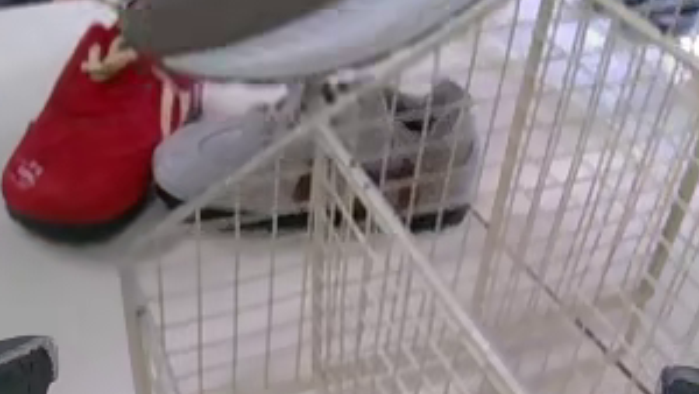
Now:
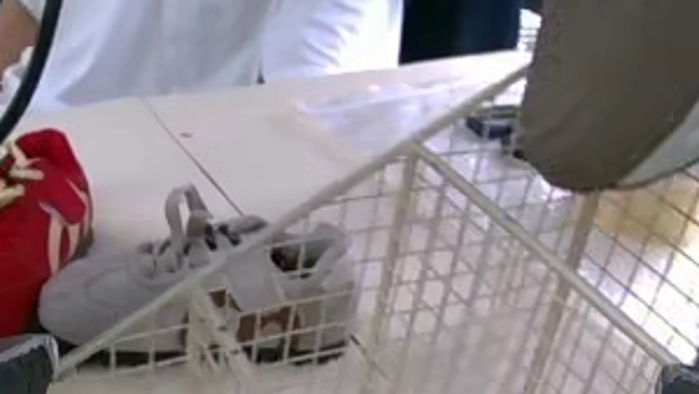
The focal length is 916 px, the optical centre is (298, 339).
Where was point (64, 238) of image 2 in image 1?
[175, 104]
